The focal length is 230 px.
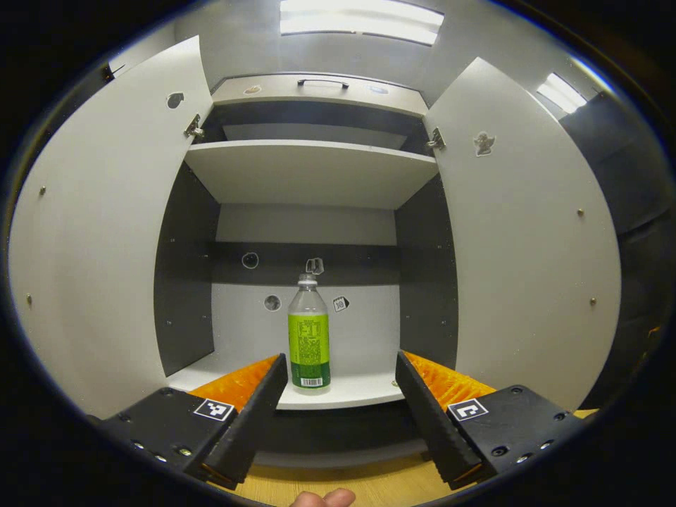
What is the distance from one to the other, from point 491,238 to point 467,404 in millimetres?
270

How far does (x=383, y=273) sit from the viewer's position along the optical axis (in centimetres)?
57.9

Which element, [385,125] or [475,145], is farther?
[385,125]

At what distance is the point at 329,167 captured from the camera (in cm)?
41.4

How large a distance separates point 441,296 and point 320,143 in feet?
1.249

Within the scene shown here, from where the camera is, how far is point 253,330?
496 mm

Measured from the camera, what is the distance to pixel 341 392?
29.9cm

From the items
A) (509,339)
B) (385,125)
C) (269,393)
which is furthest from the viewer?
(385,125)

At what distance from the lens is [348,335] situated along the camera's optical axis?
0.533 m

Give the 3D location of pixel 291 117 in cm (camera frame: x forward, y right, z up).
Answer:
(42.6, -11.0, 35.1)

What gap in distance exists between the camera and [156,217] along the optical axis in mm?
244

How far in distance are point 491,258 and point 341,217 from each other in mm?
404

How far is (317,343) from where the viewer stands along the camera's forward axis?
295 mm

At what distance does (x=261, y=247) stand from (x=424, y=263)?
1.252 ft

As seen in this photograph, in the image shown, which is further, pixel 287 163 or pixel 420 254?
pixel 420 254

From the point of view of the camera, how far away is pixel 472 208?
0.299 m

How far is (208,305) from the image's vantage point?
1.525 feet

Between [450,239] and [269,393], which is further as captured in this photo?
[450,239]

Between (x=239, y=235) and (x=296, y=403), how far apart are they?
0.449 m

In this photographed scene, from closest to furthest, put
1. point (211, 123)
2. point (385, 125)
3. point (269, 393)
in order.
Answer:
1. point (269, 393)
2. point (211, 123)
3. point (385, 125)

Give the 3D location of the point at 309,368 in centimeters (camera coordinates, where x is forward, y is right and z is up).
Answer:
(28.7, -4.3, -18.7)

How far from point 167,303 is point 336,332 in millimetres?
390

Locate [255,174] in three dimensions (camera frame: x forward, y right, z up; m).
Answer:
(0.421, -0.169, 0.184)
